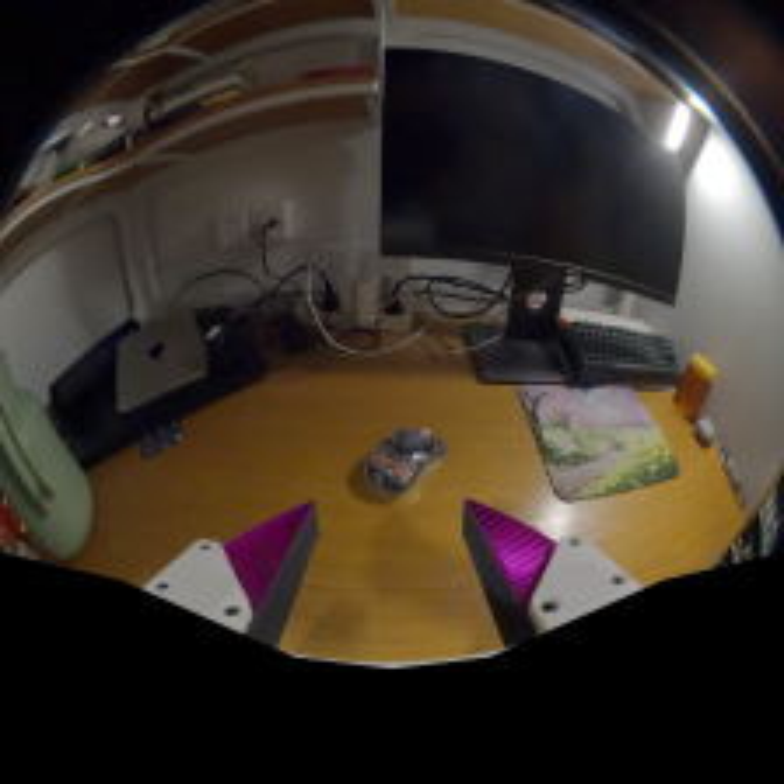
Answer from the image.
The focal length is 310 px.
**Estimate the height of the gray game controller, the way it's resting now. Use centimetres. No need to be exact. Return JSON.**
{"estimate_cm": 3}

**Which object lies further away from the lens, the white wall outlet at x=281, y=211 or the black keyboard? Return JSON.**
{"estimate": "white wall outlet"}

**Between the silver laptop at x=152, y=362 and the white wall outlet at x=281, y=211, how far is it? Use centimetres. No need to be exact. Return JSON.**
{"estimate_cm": 38}

